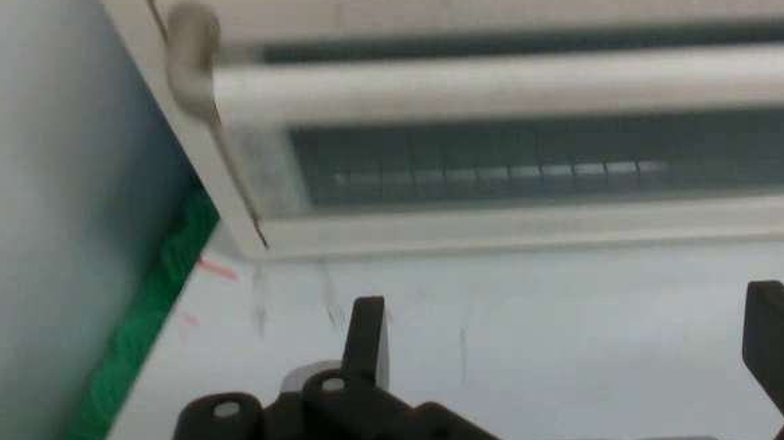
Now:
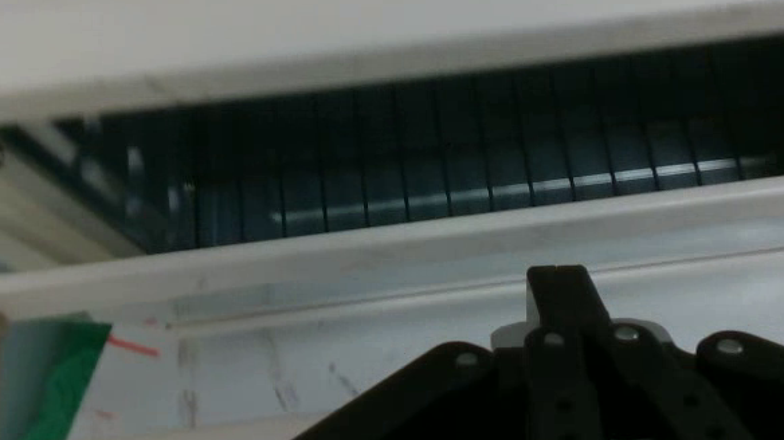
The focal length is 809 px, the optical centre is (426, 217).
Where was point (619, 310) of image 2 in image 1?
[609, 265]
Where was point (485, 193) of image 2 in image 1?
[506, 167]
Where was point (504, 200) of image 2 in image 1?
[521, 173]
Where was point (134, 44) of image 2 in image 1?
out of view
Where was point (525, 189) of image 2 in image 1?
[538, 167]
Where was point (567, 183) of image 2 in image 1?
[572, 164]
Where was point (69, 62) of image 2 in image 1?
out of view
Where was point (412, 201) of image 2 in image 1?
[449, 169]
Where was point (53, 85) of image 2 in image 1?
out of view
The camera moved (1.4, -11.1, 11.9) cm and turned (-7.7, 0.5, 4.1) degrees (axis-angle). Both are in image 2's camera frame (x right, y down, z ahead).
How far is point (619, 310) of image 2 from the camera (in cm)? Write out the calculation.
Match in image 1: (609, 265)
Lens distortion: small
Corrected for the turn = (609, 265) rotated by (7.7, -0.5, -4.1) degrees = (601, 143)
Shift in y = 143 − 310 = -167 px
Pixels from centre = 143 − 217 = -74 px
Depth = (focal length × move down − pixels from centre × move ahead) / shift = (809 × (-11.1) − (-74) × 11.9) / (-167) = (-8979.9 − (-880.6)) / (-167) = -8099.3 / (-167) = 48.5 cm
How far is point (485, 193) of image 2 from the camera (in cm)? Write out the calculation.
Match in image 1: (506, 167)
Lens distortion: small
Corrected for the turn = (506, 167) rotated by (7.7, -0.5, -4.1) degrees = (492, 51)
Shift in y = 51 − 193 = -142 px
Pixels from centre = 51 − 217 = -166 px
Depth = (focal length × move down − pixels from centre × move ahead) / shift = (809 × (-11.1) − (-166) × 11.9) / (-142) = (-8979.9 − (-1975.4)) / (-142) = -7004.5 / (-142) = 49.3 cm
